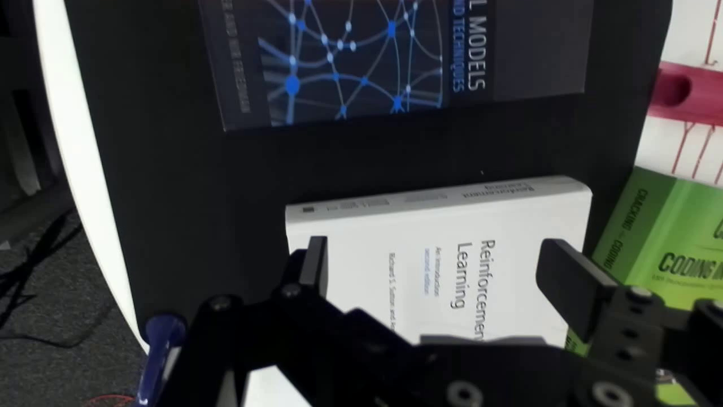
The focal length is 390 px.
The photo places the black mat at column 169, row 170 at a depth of 28 cm.
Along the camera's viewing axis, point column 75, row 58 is 25 cm out.
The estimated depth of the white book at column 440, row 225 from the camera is 29 cm.
